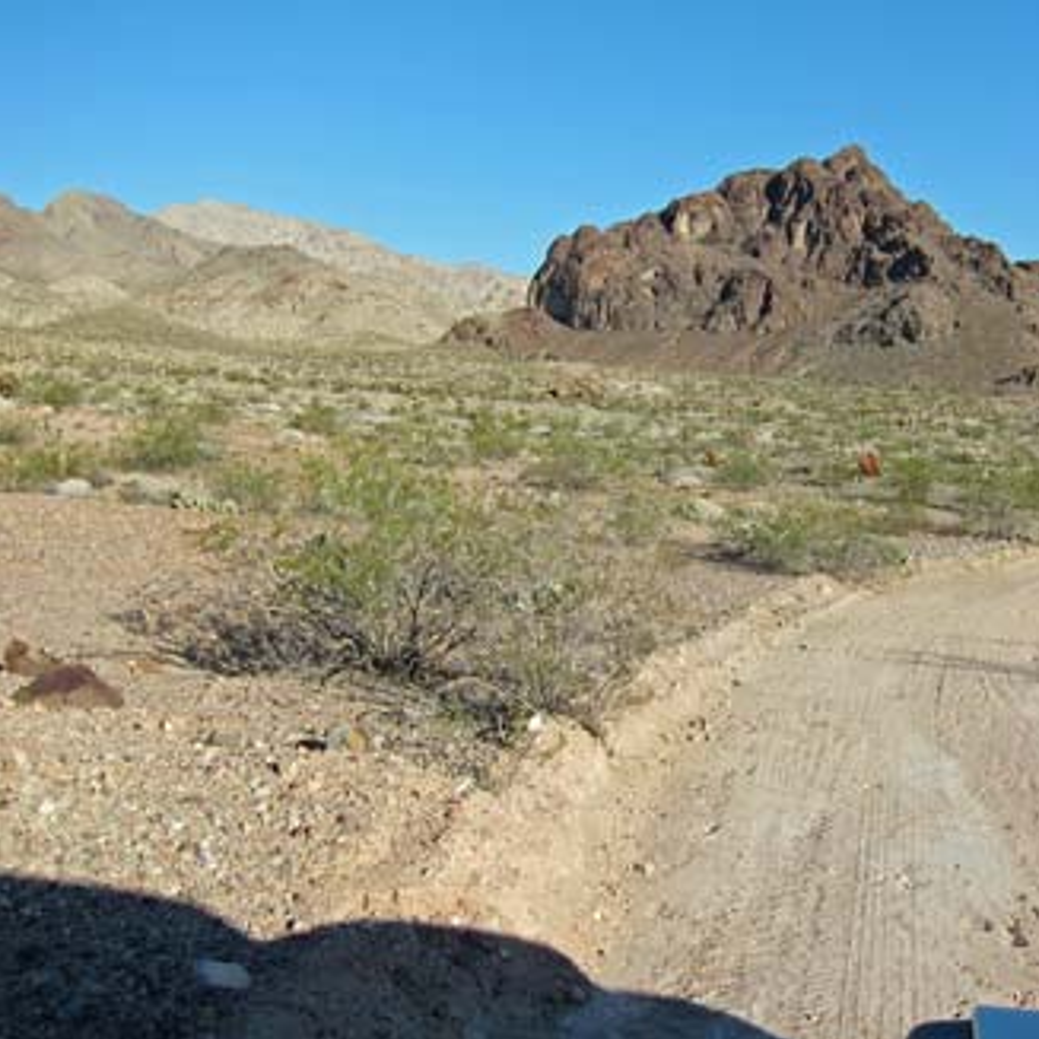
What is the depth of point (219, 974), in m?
4.328
